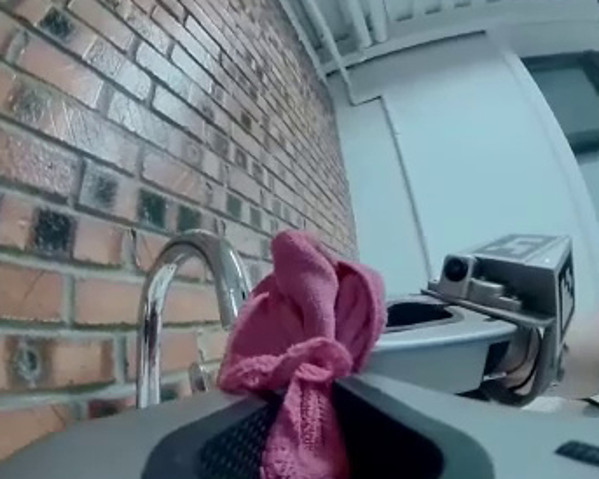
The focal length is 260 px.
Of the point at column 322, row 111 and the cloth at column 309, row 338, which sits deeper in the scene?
the point at column 322, row 111
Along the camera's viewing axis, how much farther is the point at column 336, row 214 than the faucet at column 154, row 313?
1.01 meters
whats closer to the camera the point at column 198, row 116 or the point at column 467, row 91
the point at column 198, row 116
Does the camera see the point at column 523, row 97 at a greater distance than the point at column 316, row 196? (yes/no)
yes
